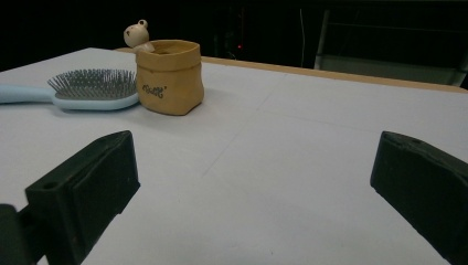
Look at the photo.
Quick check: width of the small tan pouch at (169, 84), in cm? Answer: roughly 7.6 centimeters
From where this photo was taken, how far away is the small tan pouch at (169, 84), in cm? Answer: roughly 27.4 centimeters
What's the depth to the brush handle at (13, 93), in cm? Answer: roughly 32.1 centimeters
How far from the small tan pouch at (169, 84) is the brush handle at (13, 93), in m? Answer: roughly 0.227 meters
